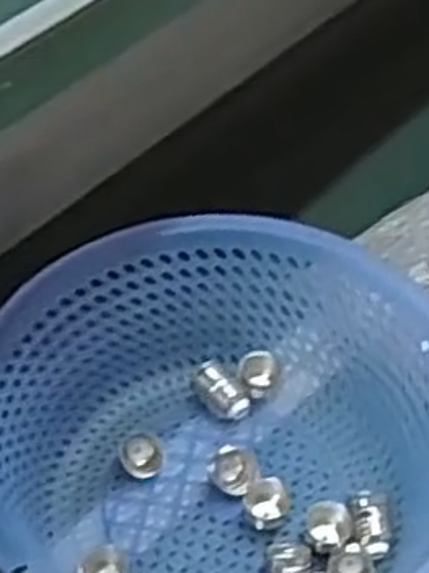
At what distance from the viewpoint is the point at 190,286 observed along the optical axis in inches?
25.18

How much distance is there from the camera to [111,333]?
632 millimetres

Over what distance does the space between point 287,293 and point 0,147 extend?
25.7 cm

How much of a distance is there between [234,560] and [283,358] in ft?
0.467

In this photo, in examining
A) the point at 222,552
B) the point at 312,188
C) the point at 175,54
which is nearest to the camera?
the point at 222,552

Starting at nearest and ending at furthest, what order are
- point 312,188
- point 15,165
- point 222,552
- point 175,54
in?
1. point 222,552
2. point 15,165
3. point 175,54
4. point 312,188

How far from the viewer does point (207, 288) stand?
642 millimetres

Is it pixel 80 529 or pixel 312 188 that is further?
pixel 312 188

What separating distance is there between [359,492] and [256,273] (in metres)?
0.147

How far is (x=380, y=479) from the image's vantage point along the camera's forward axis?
612mm

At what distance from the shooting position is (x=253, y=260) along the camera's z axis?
63.2cm

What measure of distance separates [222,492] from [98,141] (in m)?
0.326

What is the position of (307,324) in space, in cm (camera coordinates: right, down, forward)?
(5.9, 2.4, 64.8)

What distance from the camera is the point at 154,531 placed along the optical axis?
59.5 centimetres

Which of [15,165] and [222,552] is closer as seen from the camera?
[222,552]

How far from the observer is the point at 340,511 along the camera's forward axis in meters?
0.576

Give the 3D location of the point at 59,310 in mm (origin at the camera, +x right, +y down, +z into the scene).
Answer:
(-90, 15, 602)

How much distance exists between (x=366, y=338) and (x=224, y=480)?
123 mm

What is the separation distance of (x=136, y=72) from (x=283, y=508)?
1.300ft

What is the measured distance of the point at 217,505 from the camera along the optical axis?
604 millimetres

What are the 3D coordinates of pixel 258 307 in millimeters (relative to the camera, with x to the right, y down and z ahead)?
(28, 14, 649)

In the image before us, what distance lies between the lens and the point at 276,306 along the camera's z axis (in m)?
0.643

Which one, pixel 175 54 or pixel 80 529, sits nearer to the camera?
pixel 80 529
